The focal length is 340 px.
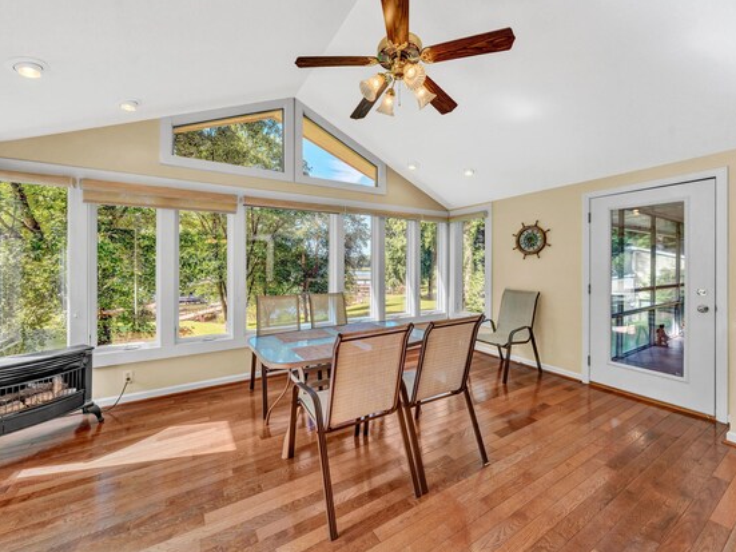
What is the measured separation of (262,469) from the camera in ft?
6.83

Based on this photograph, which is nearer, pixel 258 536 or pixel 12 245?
pixel 258 536

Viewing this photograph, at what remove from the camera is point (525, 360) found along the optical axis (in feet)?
14.0

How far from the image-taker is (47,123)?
2.49m

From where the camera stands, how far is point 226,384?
3.52m

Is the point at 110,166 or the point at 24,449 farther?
the point at 110,166

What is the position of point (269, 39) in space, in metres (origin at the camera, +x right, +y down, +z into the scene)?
(-0.67, -1.61, 2.26)

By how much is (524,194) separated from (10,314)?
5.23 metres

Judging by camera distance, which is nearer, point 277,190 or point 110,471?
point 110,471

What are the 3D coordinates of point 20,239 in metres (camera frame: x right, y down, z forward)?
(-2.81, -0.29, 2.66)

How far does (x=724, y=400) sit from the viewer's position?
273 centimetres

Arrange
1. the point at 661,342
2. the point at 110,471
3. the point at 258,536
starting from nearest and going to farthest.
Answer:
1. the point at 258,536
2. the point at 110,471
3. the point at 661,342

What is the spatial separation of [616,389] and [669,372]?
482mm

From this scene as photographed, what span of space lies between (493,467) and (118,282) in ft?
11.1

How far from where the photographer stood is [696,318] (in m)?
2.91

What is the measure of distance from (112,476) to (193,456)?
16.9 inches

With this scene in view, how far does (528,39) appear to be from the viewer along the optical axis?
2.29 m

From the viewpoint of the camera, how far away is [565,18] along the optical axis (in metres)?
2.10

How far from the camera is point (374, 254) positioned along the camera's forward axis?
15.0 ft

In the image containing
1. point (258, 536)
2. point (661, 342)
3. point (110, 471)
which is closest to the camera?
point (258, 536)

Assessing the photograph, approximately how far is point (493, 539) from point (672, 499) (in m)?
1.09

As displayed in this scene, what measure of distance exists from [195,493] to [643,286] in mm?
4002

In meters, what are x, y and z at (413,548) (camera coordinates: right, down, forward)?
(0.20, 1.21, 1.52)
